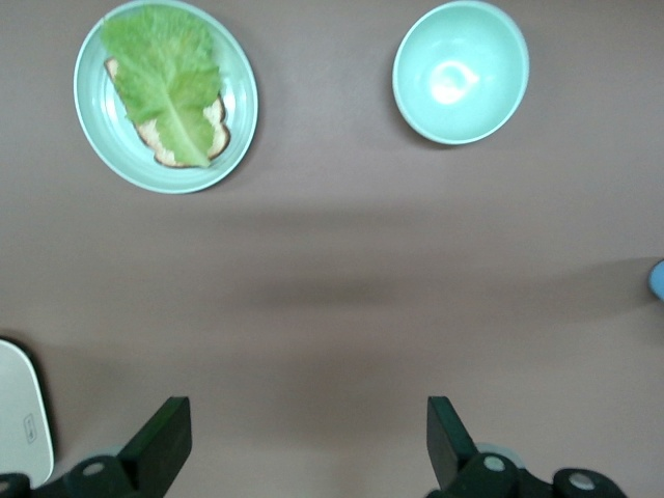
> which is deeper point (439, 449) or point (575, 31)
point (575, 31)
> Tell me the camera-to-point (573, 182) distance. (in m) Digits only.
0.481
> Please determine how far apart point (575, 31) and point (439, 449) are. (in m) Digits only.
0.491
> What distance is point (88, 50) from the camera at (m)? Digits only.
0.427
